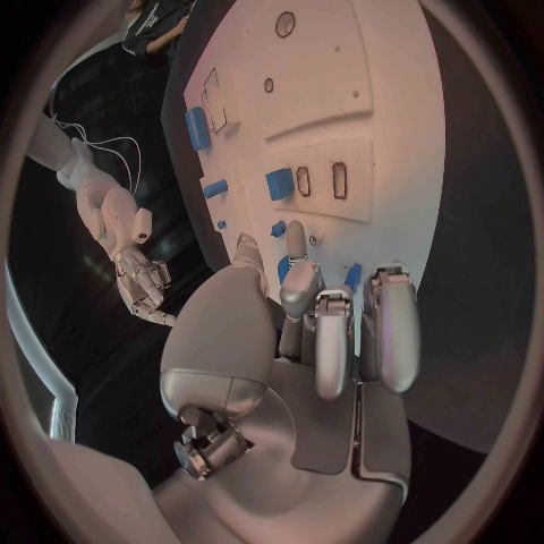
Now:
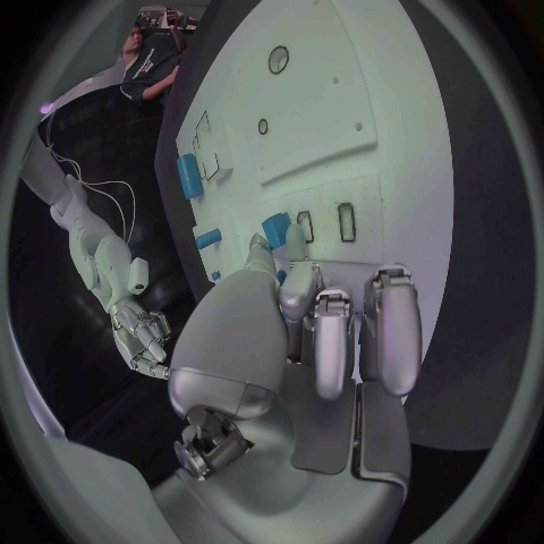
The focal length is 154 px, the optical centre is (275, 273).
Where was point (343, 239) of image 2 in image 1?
[336, 196]
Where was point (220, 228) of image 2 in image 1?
[227, 179]
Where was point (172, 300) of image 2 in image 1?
[179, 252]
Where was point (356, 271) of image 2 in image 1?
[346, 226]
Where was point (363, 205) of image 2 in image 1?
[355, 166]
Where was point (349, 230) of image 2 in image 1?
[342, 188]
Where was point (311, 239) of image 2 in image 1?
[307, 193]
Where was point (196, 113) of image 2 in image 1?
[205, 69]
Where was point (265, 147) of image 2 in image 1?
[270, 106]
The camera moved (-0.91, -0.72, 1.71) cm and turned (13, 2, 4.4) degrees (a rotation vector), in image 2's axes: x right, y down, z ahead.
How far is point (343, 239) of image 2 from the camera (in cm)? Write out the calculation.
In image 1: (336, 196)
Lens distortion: too large to triangulate
Depth ~ 11.2 cm
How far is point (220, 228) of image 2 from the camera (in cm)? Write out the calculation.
In image 1: (227, 179)
Lens distortion: too large to triangulate
Depth ~ 21.5 cm
